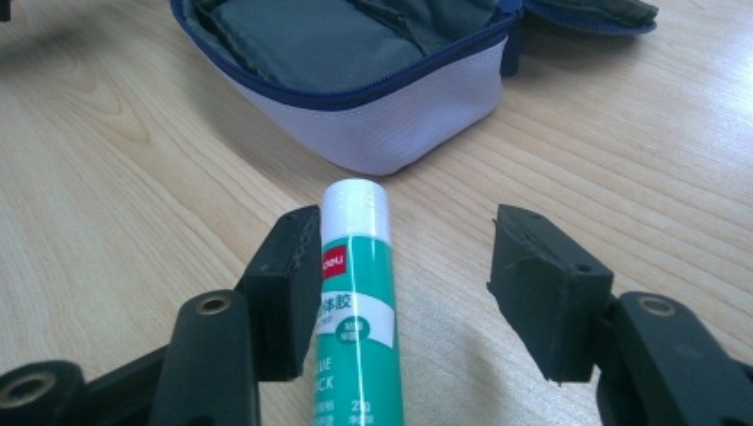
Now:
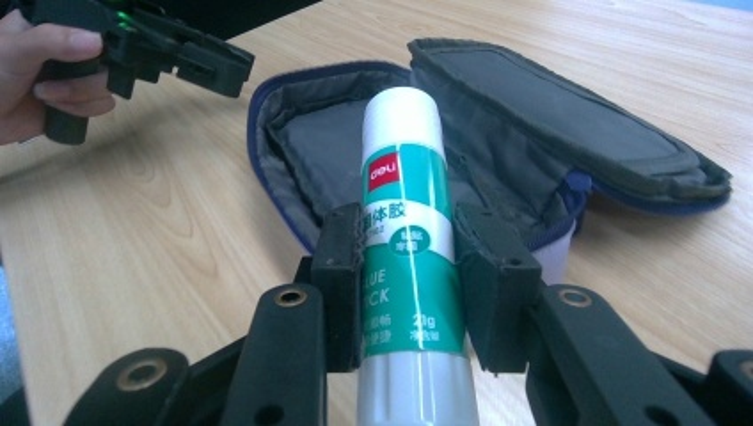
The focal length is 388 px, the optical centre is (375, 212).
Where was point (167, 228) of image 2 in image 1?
[93, 108]
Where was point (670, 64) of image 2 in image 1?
out of view
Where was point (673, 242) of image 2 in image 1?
[605, 72]
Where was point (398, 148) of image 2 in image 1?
moved
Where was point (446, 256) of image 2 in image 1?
moved
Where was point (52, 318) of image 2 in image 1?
out of view
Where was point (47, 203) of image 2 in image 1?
out of view
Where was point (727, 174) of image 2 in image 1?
[654, 8]
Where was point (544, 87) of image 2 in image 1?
out of view
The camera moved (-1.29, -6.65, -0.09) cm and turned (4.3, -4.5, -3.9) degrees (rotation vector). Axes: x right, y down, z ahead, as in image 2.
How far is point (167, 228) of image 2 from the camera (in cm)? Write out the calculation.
In image 1: (93, 108)
Lens distortion: small
Without the rotation = (93, 108) rotated by (-4.3, 4.5, 3.9) degrees = (148, 126)
Disparity in y = 126 − 228 = -102 px
Pixels from centre = 126 − 212 = -86 px
Depth = (focal length × move down − pixels from centre × move ahead) ÷ disparity = (388 × (-6.65) − (-86) × (-0.09)) ÷ (-102) = (-2580.2 − 7.74) ÷ (-102) = -2587.94 ÷ (-102) = 25.4 cm
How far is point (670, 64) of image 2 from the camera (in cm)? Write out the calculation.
In image 1: out of view, so can't triangulate
Depth ≈ 31.5 cm
